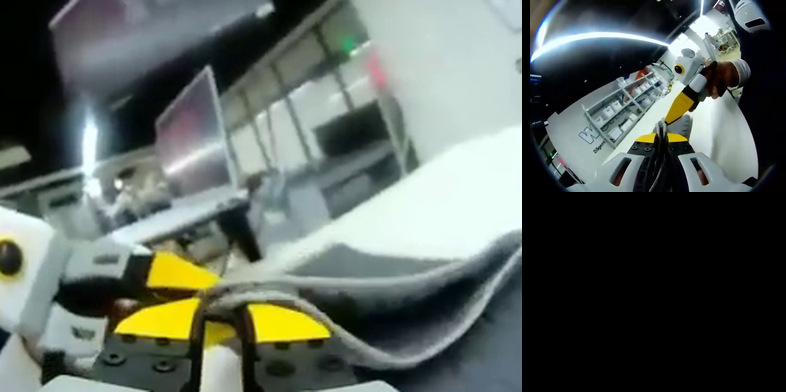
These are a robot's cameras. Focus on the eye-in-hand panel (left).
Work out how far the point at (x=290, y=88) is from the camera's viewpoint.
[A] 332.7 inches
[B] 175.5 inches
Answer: B
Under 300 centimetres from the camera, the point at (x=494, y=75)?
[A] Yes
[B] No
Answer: A
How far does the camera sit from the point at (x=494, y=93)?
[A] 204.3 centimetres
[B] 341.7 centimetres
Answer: A
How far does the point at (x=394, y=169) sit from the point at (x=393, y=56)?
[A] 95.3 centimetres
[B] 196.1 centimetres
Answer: A
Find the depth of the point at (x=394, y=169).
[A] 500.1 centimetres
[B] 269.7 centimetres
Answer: B
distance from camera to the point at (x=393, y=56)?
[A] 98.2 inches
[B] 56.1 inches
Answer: A
